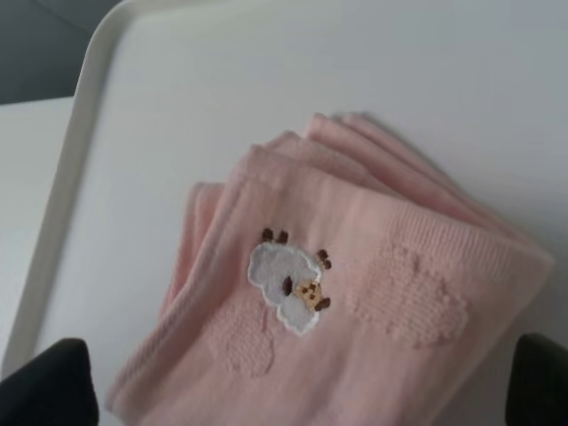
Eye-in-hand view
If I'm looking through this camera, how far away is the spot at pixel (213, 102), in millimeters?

307 mm.

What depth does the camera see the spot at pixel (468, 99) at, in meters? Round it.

About 0.23 m from the camera.

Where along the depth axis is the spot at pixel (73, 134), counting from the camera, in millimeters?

Maybe 357 mm.

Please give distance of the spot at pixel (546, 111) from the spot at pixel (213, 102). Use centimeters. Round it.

Close to 17 cm.

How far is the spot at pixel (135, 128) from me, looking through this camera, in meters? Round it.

I'd estimate 0.34 m.

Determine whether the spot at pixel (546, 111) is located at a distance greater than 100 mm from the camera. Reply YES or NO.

YES

